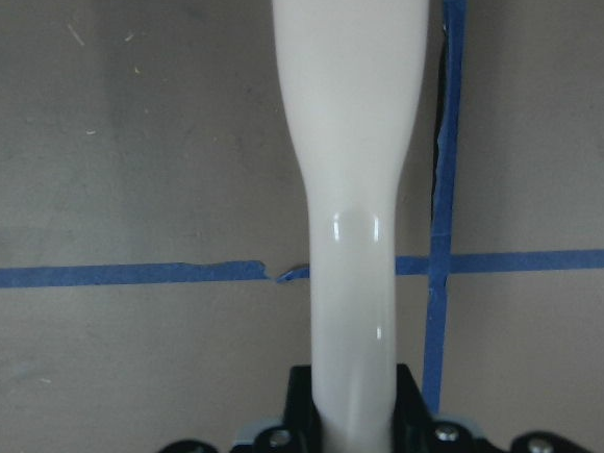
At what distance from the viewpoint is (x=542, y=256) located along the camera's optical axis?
0.230 metres

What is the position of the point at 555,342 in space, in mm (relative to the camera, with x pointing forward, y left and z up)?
(244, -129, -59)

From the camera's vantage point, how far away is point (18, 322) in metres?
0.236

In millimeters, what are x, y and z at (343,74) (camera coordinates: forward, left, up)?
(116, -10, 37)

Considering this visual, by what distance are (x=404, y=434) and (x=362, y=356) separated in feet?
0.077

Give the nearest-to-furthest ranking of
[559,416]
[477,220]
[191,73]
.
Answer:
1. [191,73]
2. [477,220]
3. [559,416]

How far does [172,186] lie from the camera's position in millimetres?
217

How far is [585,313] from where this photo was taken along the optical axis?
0.240 m

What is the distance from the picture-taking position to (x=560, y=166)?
217 millimetres

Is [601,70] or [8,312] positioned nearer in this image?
[601,70]

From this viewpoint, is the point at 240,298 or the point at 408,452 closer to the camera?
the point at 408,452

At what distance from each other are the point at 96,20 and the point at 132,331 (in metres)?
0.142

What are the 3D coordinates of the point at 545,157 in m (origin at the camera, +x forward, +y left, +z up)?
(0.215, -0.110, 0.031)

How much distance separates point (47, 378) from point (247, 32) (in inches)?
7.65

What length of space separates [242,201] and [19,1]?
12.0 centimetres

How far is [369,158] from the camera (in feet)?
0.397

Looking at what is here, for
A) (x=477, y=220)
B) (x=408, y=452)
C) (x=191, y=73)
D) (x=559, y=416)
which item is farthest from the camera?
(x=559, y=416)

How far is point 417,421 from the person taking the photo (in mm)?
122

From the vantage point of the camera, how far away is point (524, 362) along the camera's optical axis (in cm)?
24.7

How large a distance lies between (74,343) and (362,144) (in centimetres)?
19.1

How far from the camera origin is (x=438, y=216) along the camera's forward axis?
0.730 ft

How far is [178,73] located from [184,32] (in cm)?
1.6

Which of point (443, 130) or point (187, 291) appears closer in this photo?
point (443, 130)
